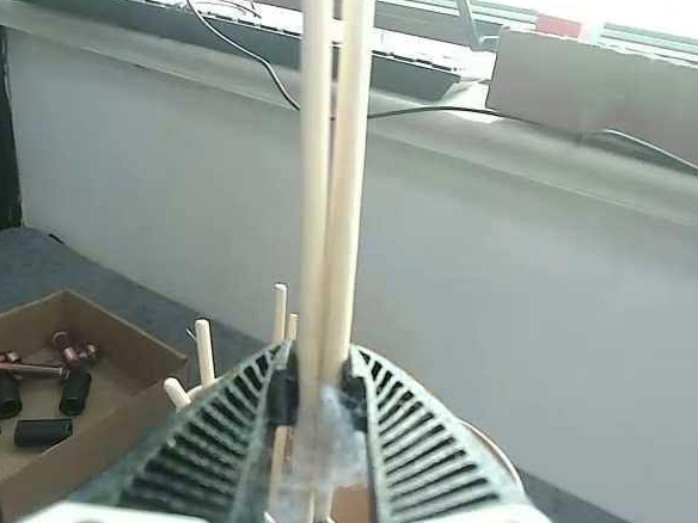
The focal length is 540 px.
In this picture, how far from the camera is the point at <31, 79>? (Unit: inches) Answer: Relative to the camera, the point at <31, 79> sits at a depth of 23.7 inches.
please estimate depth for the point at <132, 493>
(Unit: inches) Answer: The camera sees the point at <132, 493> at a depth of 3.1 inches.
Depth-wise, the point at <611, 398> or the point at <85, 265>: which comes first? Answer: Looking at the point at <611, 398> and the point at <85, 265>, the camera sits closer to the point at <611, 398>.
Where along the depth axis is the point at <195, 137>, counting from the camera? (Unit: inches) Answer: The distance between the camera and the point at <195, 137> comes out to 20.3 inches.
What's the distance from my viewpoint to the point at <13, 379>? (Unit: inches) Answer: The image puts the point at <13, 379> at a depth of 16.9 inches.
